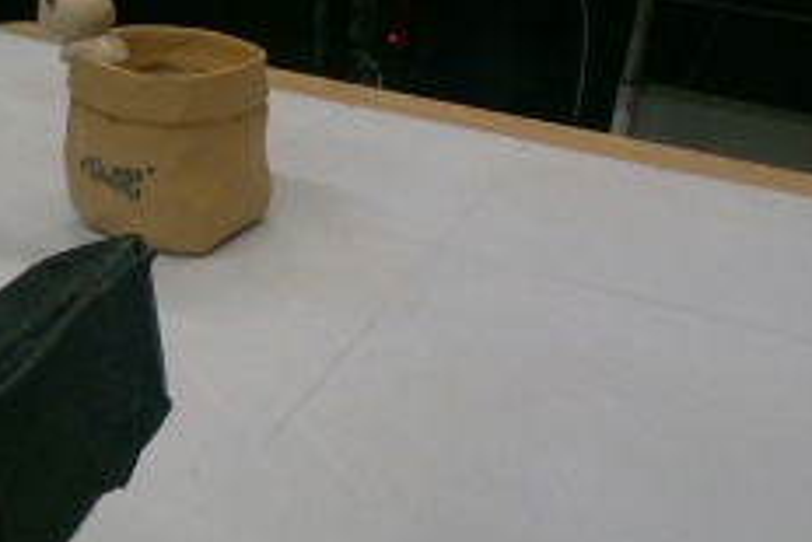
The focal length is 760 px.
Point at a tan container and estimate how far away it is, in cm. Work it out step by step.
Location: (166, 127)
Endpoints: (68, 139), (264, 139)
Apparent size = 264 - 68 = 196 px
Real size: about 7.7 cm
Depth = focal length * real size / apparent size = 760 * 7.7 / 196 = 29.9 cm
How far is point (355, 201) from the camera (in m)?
0.375
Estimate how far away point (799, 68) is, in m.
1.661
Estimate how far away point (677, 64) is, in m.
1.740
